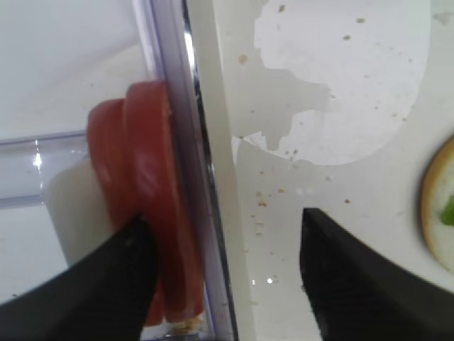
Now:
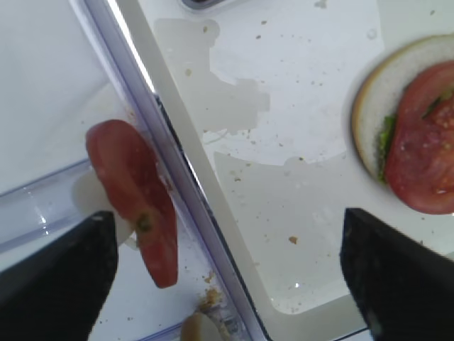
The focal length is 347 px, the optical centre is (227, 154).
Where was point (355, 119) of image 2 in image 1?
[433, 175]
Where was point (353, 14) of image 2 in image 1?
out of view
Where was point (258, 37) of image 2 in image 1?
[346, 38]
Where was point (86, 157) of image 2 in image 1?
[86, 128]
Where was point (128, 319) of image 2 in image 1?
hidden
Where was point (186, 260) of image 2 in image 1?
hidden
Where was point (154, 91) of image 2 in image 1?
[194, 75]
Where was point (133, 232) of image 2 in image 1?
hidden
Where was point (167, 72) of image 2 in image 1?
[215, 51]
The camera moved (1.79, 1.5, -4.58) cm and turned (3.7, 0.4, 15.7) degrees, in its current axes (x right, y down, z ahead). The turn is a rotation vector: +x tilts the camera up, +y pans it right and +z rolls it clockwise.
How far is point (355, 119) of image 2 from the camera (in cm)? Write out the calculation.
Same point in image 1: (433, 175)
Lens distortion: small
With the camera's turn undone = (433, 175) rotated by (-3.7, -0.4, -15.7) degrees = (431, 141)
Disparity in x = 431 - 355 = 76 px
Pixels from centre = 431 - 227 = 204 px
Depth = (focal length · move right - pixels from centre · move ahead) / disparity = (347 · 1.79 - 204 · (-4.58)) / 76 = (621.13 - (-934.32)) / 76 = 1555.45 / 76 = 20.5 cm
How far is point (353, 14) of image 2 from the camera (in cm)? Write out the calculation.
Same point in image 1: out of view, so can't triangulate
Depth ≈ 19.7 cm
